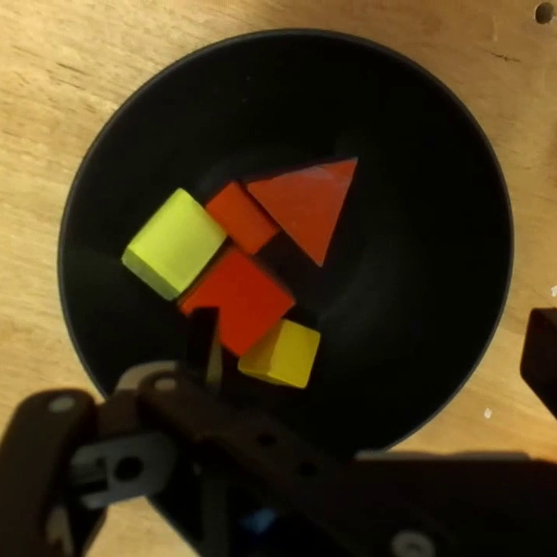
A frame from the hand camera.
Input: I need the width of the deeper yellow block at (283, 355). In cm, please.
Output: 3 cm
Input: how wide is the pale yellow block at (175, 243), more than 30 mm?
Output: yes
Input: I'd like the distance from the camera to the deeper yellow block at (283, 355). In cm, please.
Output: 25 cm
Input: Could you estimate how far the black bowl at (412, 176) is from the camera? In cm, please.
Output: 25 cm
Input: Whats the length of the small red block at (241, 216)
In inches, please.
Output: 1 in
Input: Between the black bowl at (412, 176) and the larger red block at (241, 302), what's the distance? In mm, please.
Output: 94 mm
